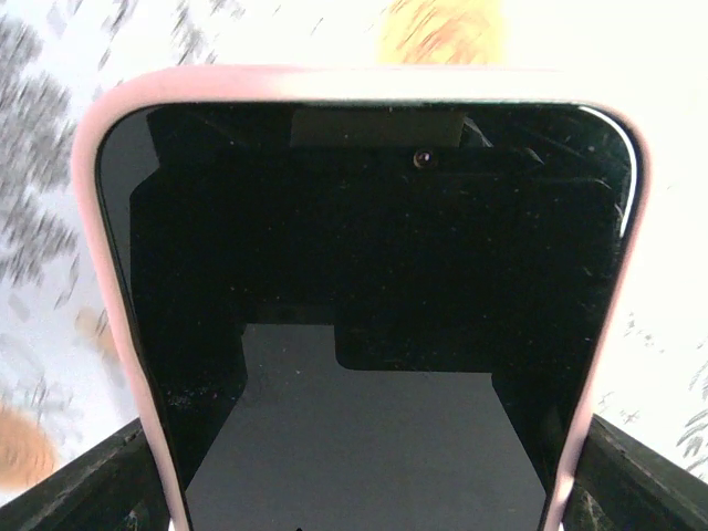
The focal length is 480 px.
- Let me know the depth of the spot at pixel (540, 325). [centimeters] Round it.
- around 7 cm
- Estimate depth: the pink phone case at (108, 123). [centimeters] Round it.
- around 6 cm
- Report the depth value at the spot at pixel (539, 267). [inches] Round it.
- around 3 in
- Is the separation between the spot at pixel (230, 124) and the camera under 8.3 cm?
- yes
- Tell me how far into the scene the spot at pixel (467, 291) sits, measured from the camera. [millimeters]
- around 70 mm
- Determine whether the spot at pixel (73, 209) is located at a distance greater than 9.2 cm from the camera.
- yes
